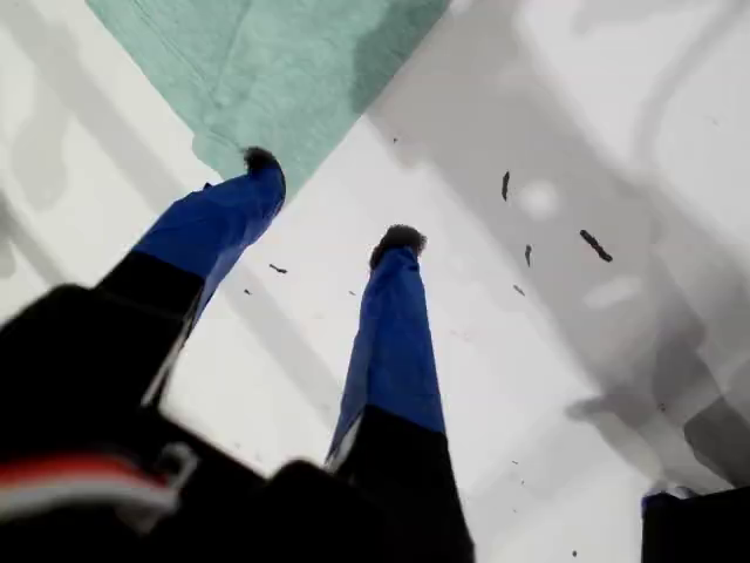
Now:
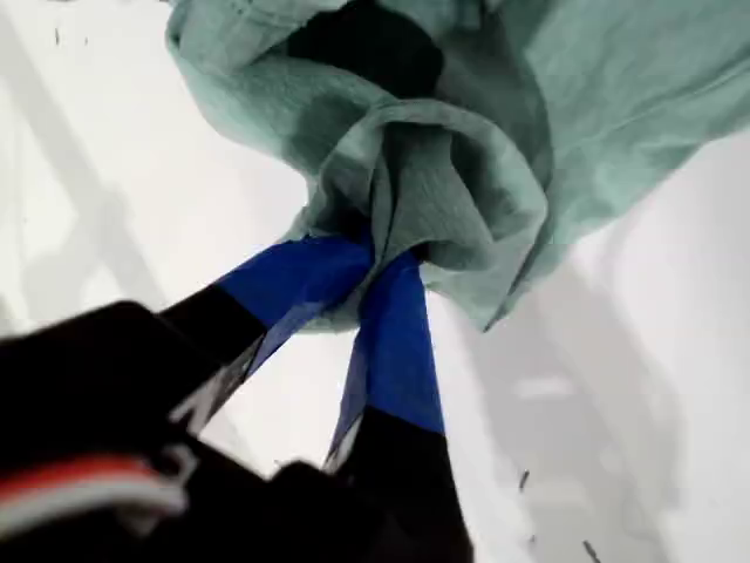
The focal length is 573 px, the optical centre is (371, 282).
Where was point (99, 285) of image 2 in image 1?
[82, 133]
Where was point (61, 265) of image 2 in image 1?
[47, 124]
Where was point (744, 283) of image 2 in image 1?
out of view
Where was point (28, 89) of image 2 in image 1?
out of view
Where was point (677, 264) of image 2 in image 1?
out of view
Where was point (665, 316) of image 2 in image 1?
out of view
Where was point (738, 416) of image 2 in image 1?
out of view
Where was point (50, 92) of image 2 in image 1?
out of view
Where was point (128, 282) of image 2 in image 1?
[106, 116]
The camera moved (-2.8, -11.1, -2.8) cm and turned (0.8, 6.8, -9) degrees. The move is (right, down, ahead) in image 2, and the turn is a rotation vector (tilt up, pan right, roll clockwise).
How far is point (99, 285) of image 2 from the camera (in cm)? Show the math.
In image 1: (82, 133)
Lens distortion: small
With the camera's turn undone = (82, 133) rotated by (-0.8, -6.8, 9) degrees = (22, 80)
Shift in y = 80 - 285 = -205 px
Pixels from centre = 80 - 282 = -202 px
Depth = (focal length * move down - pixels from centre * move ahead) / shift = (573 * (-11.1) - (-202) * (-2.8)) / (-205) = (-6360.3 - 565.6) / (-205) = -6925.9 / (-205) = 33.8 cm
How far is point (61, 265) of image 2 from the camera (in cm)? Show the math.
In image 1: (47, 124)
Lens distortion: small
With the camera's turn undone = (47, 124) rotated by (-0.8, -6.8, 9) degrees = (-16, 63)
Shift in y = 63 - 265 = -202 px
Pixels from centre = 63 - 282 = -219 px
Depth = (focal length * move down - pixels from centre * move ahead) / shift = (573 * (-11.1) - (-219) * (-2.8)) / (-202) = (-6360.3 - 613.2) / (-202) = -6973.5 / (-202) = 34.5 cm
